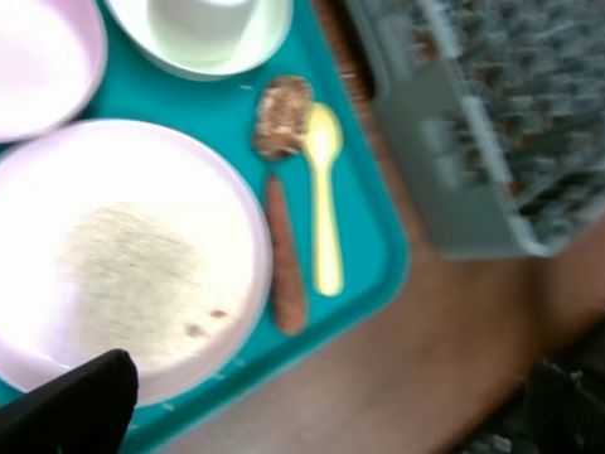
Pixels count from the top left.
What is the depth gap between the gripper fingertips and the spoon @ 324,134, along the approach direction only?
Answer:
Looks like 10.4 inches.
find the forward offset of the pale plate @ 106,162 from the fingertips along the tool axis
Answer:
7.6 inches.
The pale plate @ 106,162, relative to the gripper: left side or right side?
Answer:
I'm going with left.
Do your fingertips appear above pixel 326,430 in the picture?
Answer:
Yes.
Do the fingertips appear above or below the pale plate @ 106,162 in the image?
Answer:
In the image, the fingertips are below the pale plate @ 106,162.
